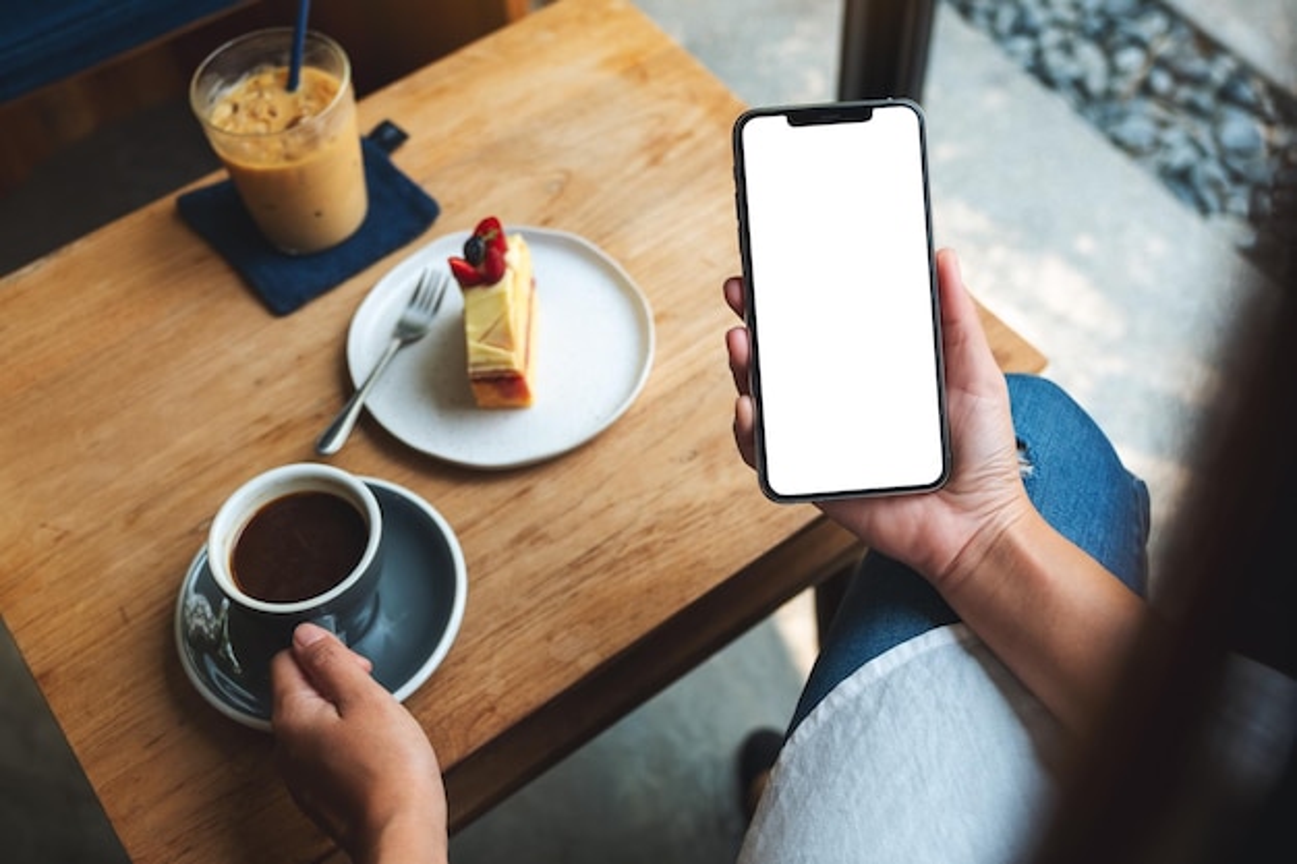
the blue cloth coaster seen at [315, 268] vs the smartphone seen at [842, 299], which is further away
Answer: The blue cloth coaster is the more distant one.
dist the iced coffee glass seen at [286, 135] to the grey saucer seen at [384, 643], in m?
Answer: approx 0.275 m
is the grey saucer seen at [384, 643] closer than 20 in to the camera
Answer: nope
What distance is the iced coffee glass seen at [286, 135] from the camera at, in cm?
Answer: That's 99.1 cm.
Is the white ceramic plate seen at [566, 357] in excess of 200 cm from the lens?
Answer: nope
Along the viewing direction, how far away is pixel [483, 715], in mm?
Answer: The camera is 896 mm from pixel [483, 715].
